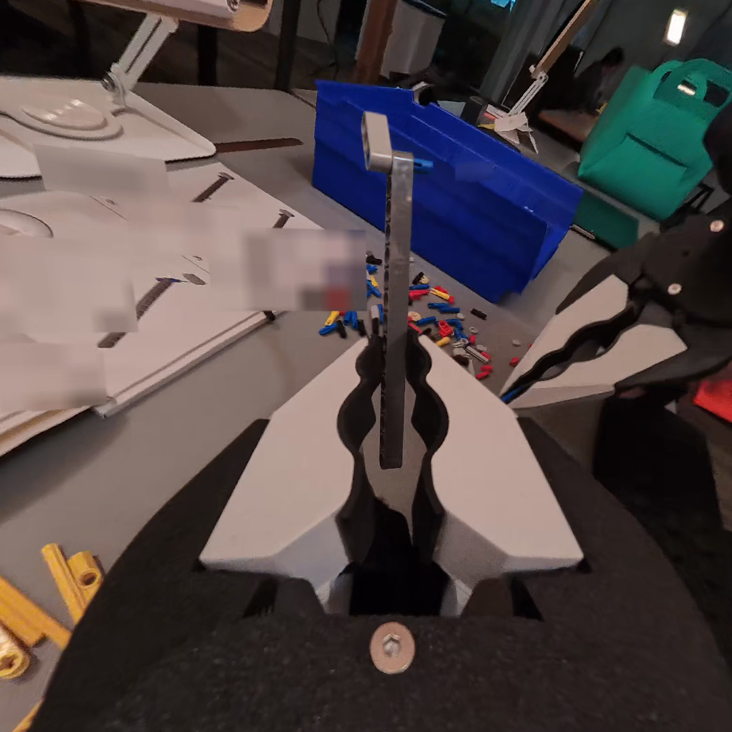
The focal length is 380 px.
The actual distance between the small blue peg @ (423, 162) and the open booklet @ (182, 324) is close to 0.191m.
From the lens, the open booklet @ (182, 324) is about 0.261m away.
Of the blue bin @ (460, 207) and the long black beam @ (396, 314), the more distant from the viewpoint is the blue bin.
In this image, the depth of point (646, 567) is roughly 0.057m.
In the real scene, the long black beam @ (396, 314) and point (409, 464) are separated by 0.128m, point to point.
